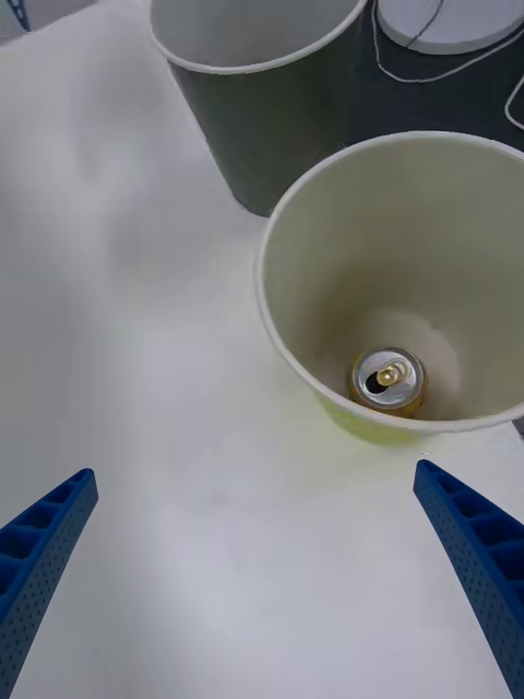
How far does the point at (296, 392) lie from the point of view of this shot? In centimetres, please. 48.7 centimetres
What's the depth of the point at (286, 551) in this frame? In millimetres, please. 431 millimetres
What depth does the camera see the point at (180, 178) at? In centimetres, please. 63.8 centimetres
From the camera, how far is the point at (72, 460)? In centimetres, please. 49.6 centimetres
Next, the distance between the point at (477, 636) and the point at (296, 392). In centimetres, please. 28.1 centimetres
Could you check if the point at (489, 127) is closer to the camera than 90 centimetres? Yes
